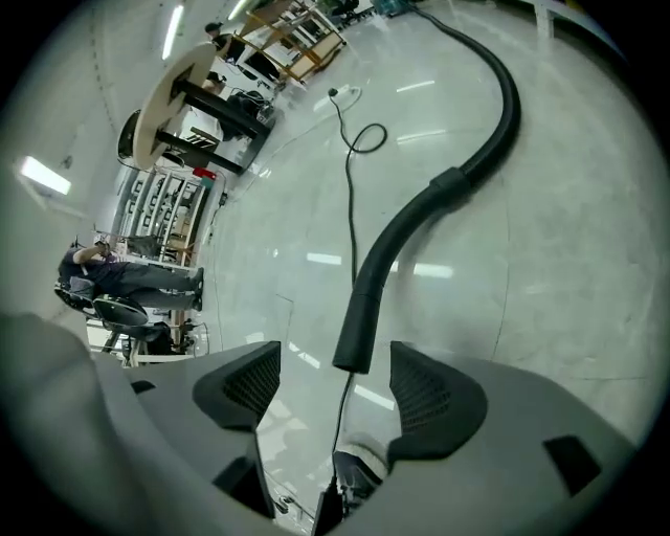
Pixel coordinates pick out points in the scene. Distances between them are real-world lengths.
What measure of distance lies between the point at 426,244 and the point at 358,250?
0.391 ft

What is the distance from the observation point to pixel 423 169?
0.764 ft

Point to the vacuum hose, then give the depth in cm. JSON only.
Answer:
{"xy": [419, 215], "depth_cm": 19.6}

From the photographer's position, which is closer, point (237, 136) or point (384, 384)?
point (384, 384)

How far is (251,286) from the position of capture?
21.54 inches

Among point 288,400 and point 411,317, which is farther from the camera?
point 288,400

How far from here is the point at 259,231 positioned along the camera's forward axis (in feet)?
1.911

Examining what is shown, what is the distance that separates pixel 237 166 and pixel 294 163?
36.16 inches

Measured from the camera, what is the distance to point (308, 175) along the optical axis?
1.456ft

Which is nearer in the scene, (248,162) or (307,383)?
(307,383)

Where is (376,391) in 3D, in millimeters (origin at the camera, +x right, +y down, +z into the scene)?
(77, 213, 224)

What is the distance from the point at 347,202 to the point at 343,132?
0.835ft

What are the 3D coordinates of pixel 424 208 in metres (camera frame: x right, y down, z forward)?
(0.129, -0.079, 0.194)

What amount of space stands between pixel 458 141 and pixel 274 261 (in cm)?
52.9

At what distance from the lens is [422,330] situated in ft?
0.667

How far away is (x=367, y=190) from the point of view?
0.300m

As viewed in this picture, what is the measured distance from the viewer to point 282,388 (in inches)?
14.07

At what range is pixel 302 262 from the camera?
39.0cm
